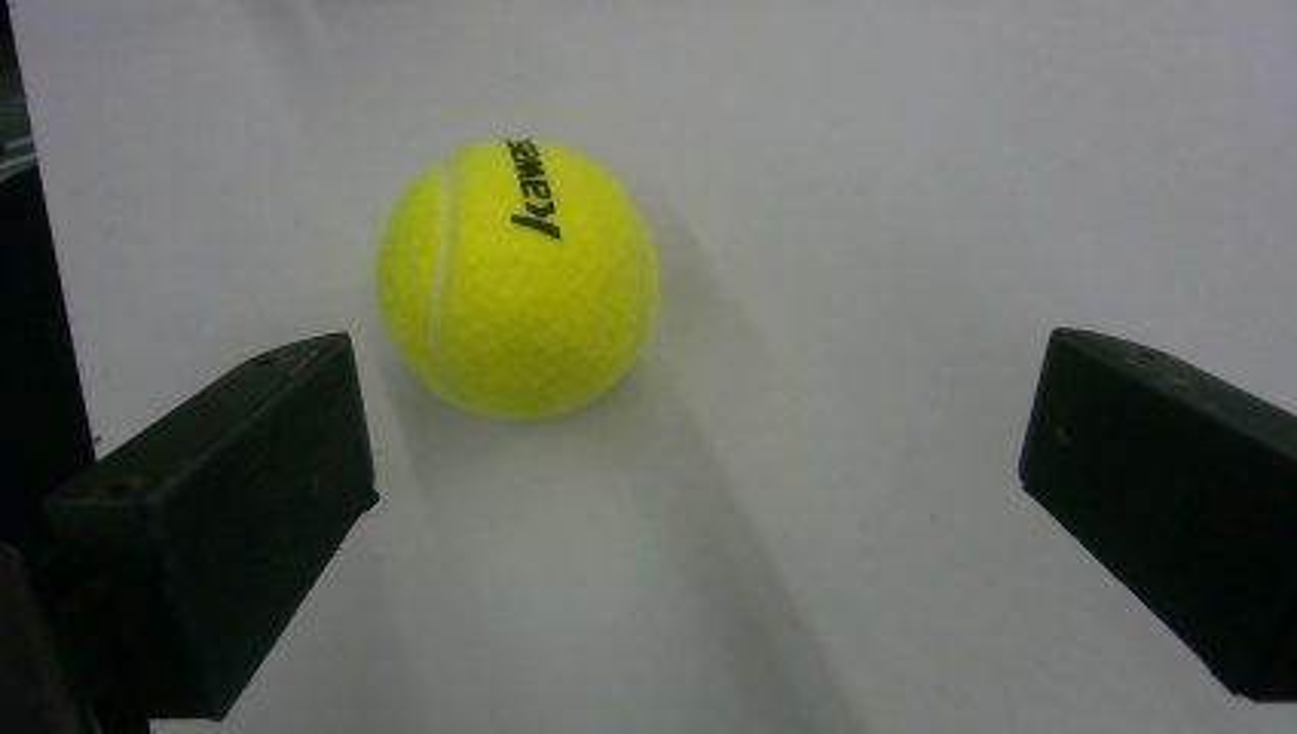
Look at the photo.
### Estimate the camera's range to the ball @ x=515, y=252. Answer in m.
The ball @ x=515, y=252 sits about 0.135 metres away.

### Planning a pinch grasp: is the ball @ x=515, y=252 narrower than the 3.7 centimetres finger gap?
Nope

